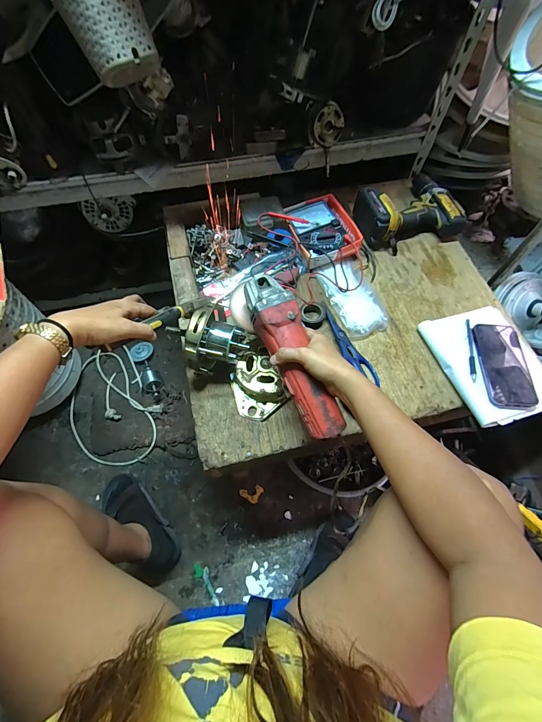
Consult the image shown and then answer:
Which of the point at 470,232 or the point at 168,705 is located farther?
the point at 470,232

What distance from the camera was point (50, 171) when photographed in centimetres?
66.9

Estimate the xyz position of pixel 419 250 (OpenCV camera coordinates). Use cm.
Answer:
(33.6, -25.0, 73.8)

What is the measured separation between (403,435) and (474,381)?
32.0cm

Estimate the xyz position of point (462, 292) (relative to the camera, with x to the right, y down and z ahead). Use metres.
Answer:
(0.401, -0.143, 0.683)

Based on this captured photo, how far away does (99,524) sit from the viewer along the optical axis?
506 mm

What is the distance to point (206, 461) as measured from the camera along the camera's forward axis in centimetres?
53.1

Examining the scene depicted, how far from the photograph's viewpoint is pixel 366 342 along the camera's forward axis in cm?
63.3

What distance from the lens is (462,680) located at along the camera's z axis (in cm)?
20.0

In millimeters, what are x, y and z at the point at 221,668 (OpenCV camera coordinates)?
(-39, 243, 258)

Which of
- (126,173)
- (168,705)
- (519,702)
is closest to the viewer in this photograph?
(519,702)

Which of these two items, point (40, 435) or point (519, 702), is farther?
point (40, 435)

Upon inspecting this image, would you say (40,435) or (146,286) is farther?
(146,286)

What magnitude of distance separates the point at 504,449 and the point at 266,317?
630 mm

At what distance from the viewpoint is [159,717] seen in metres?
0.21

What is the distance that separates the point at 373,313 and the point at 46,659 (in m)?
0.67

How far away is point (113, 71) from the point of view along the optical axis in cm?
47.9

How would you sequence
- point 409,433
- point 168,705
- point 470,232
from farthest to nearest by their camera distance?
point 470,232
point 409,433
point 168,705

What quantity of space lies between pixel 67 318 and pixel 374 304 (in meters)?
0.53

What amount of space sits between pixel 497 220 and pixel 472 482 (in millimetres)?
917

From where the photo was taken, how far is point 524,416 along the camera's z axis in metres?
0.56

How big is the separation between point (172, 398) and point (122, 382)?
158mm

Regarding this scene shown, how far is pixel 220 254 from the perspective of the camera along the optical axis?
2.272ft
